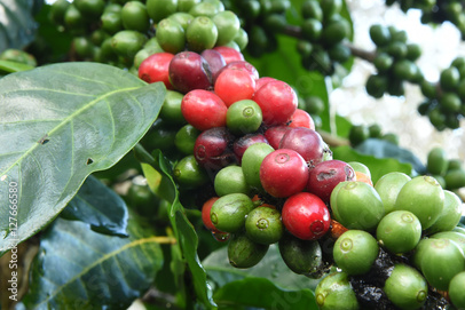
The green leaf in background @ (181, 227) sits 26 centimeters from the camera.
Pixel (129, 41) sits 31 centimeters from the camera.
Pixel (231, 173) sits 25 centimeters from the camera.
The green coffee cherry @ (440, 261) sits 22 centimeters from the camera.
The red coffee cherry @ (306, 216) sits 23 centimeters from the camera.
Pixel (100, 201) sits 31 centimeters from the camera.
